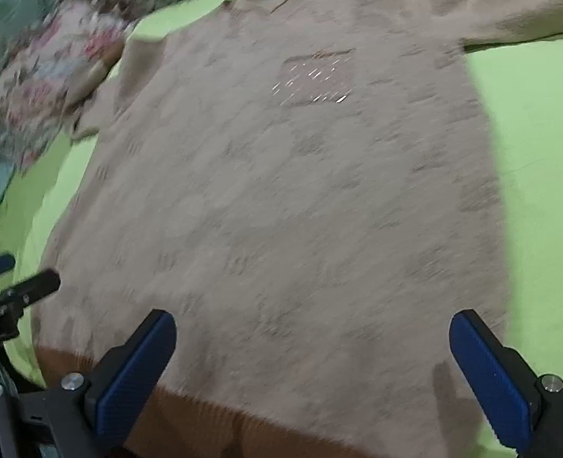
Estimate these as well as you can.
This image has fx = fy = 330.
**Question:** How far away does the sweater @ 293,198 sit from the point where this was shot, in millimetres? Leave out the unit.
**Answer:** 236

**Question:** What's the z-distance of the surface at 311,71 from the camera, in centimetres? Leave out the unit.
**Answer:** 30.7

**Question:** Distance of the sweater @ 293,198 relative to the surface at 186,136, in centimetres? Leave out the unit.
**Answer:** 15.6

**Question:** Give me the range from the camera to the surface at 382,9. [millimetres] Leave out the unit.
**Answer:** 318

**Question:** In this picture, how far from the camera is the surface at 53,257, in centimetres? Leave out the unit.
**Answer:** 35.3

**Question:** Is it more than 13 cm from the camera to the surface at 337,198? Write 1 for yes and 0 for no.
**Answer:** 1

